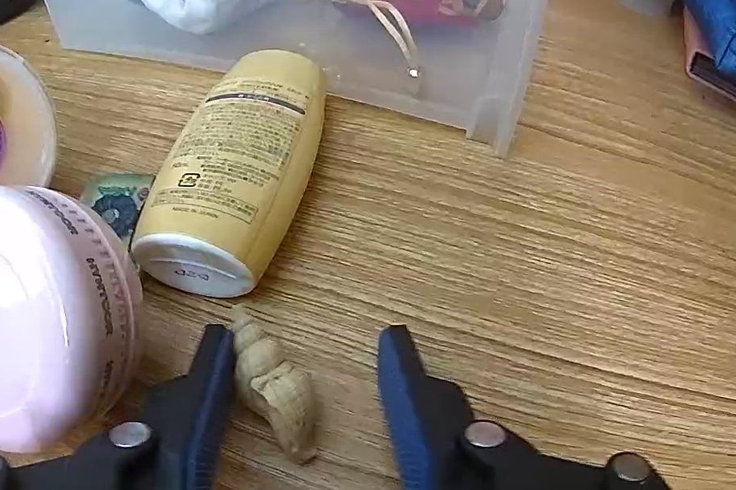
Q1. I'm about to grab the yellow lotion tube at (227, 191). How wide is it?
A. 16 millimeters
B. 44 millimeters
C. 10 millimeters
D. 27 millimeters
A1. B

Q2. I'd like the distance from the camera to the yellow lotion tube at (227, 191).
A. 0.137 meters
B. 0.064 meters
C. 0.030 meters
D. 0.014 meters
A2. A

